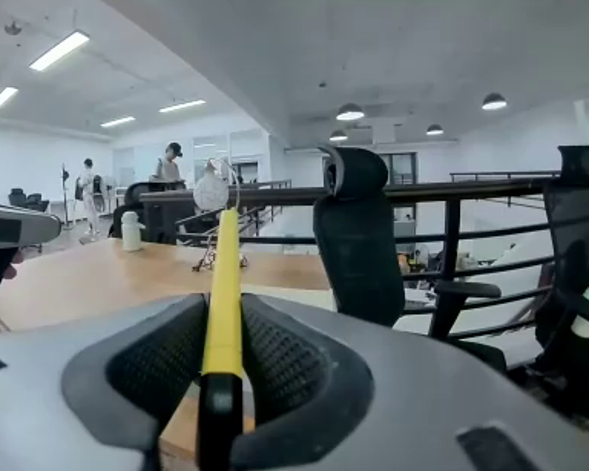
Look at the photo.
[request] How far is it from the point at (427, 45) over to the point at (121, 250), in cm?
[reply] roughly 523.7 centimetres
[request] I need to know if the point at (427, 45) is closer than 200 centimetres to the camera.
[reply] no
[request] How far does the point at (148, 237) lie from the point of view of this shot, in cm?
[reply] 115.9 centimetres, roughly.
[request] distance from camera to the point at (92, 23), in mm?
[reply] That's 1454 millimetres.
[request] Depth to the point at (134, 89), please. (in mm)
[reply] Somewhere near 3474 millimetres.
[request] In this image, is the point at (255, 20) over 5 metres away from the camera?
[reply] no
